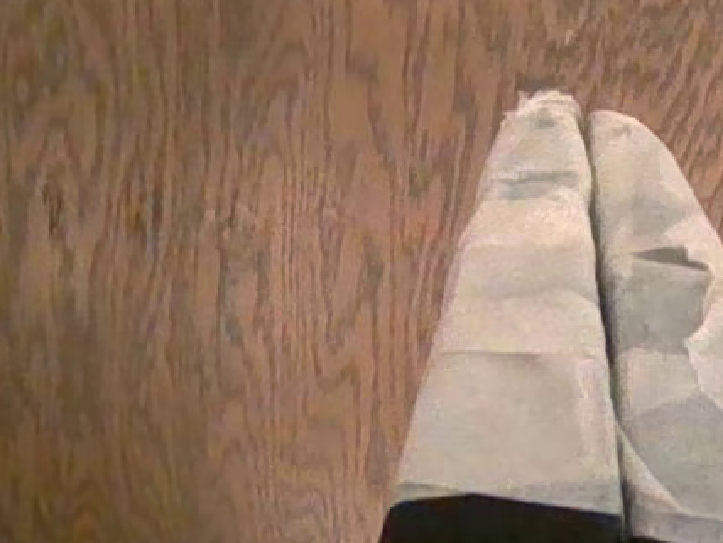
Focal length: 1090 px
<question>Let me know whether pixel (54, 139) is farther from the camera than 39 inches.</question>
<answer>Nope</answer>
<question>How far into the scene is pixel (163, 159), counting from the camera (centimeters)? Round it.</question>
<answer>Approximately 56 centimeters</answer>
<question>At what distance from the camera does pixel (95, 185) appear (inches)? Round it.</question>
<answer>Approximately 22 inches</answer>
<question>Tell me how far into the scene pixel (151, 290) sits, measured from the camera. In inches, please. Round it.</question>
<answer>Approximately 22 inches</answer>
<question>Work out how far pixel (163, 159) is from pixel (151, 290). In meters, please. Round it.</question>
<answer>Approximately 0.07 meters</answer>
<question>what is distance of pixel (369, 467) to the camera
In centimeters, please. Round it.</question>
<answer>Approximately 57 centimeters</answer>
